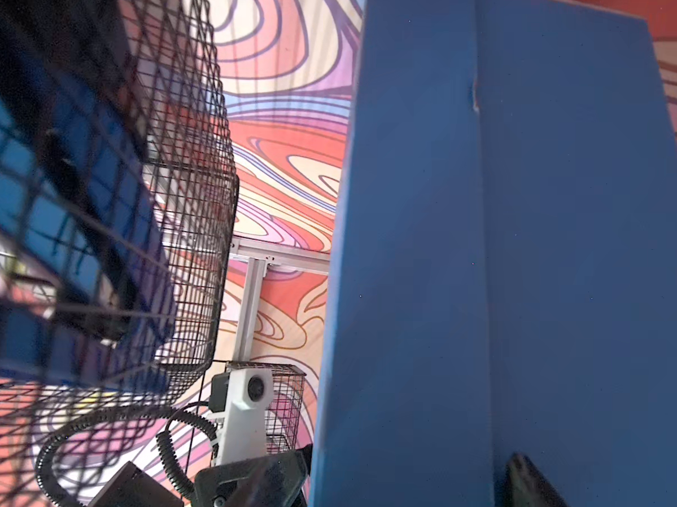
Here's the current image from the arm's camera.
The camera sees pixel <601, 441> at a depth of 8 cm.
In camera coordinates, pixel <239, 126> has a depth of 36 cm.
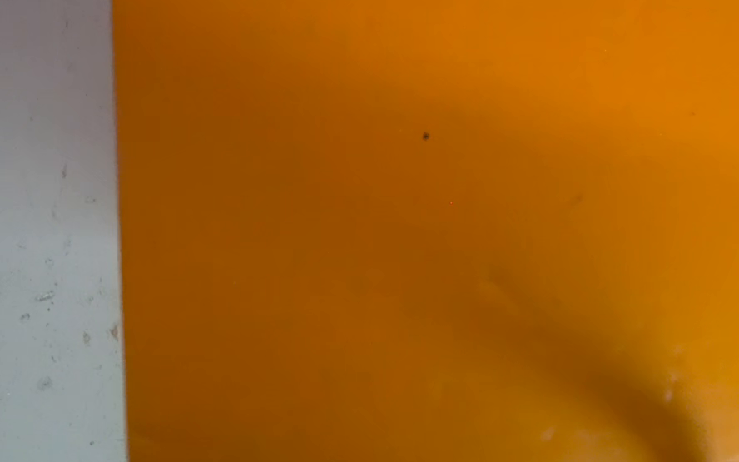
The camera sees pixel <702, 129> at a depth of 8 cm.
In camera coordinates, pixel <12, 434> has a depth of 29 cm.
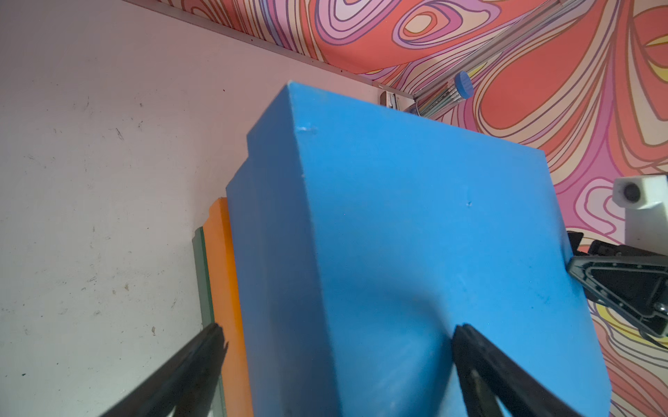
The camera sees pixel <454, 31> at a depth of 63 cm.
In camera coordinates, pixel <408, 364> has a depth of 8 cm.
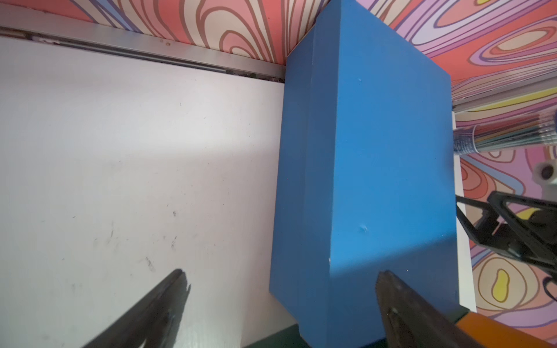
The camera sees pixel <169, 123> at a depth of 23 cm.
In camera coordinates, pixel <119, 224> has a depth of 20 cm.
